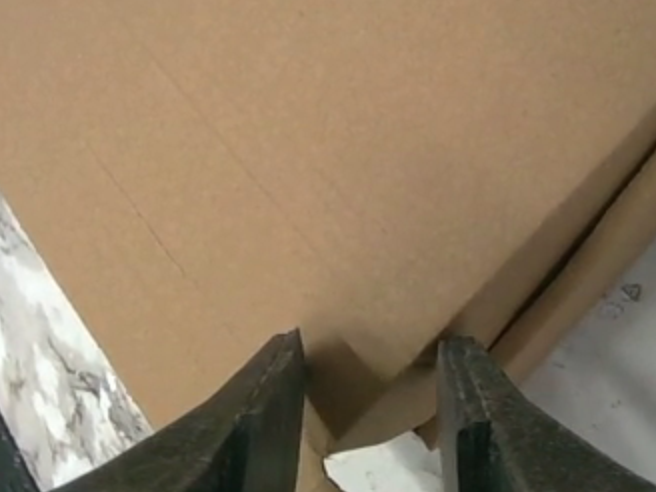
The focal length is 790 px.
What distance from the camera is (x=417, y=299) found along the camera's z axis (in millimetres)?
143

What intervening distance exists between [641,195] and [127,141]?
0.372 ft

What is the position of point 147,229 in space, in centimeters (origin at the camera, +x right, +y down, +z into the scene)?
(-4.0, -0.4, 18.0)

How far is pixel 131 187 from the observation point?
7.21 inches

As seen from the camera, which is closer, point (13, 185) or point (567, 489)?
point (567, 489)

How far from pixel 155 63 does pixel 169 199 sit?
0.032 m

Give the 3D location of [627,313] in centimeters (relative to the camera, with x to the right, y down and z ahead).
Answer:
(6.8, 1.5, 17.4)

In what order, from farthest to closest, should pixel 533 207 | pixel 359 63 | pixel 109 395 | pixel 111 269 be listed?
pixel 109 395 > pixel 111 269 > pixel 359 63 > pixel 533 207

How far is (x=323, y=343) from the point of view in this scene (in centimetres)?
15.3

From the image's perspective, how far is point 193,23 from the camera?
179 mm

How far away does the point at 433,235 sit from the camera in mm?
143

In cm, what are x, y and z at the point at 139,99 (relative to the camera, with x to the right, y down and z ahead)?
(-4.3, -3.3, 18.5)

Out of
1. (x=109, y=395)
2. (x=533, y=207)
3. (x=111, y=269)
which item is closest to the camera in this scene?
(x=533, y=207)

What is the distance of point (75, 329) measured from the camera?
1.079ft

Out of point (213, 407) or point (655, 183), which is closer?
point (213, 407)

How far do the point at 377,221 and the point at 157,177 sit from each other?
0.186 ft

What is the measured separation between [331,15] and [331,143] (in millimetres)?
26

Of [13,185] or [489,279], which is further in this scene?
[13,185]

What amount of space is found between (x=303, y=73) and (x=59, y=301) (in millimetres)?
211

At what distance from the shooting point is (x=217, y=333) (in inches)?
6.60

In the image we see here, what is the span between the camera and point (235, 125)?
170 millimetres

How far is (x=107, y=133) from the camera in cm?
18.9

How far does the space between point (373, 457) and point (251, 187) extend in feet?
0.335
